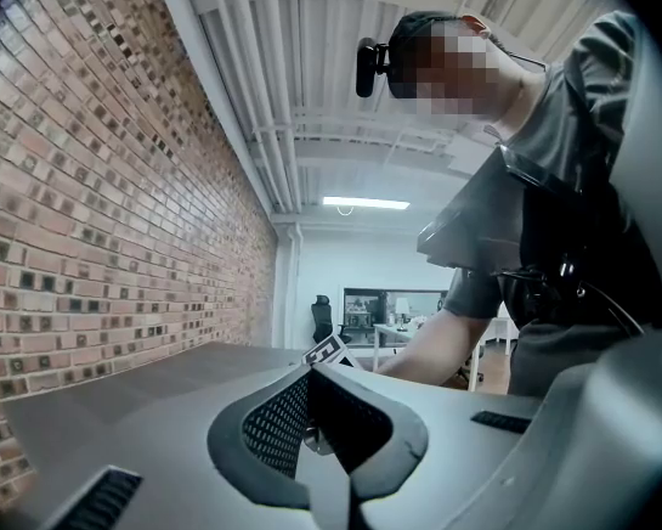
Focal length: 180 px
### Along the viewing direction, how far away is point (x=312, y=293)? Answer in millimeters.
3680 millimeters

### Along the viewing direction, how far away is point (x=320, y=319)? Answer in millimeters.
3455 millimeters

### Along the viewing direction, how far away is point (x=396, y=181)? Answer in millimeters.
2661 millimeters

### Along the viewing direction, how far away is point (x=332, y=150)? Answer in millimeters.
2077 millimeters

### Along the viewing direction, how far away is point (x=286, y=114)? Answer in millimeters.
1369 millimeters

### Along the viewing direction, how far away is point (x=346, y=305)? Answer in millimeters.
3717 millimeters

